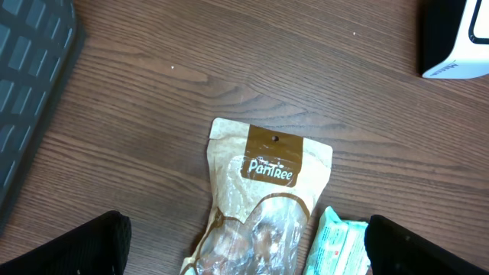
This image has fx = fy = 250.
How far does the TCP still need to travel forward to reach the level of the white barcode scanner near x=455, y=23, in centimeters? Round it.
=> roughly 23 cm
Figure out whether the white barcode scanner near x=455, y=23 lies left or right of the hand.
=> right
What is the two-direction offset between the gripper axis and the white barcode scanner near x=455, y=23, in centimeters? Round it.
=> right by 24 cm / up by 7 cm
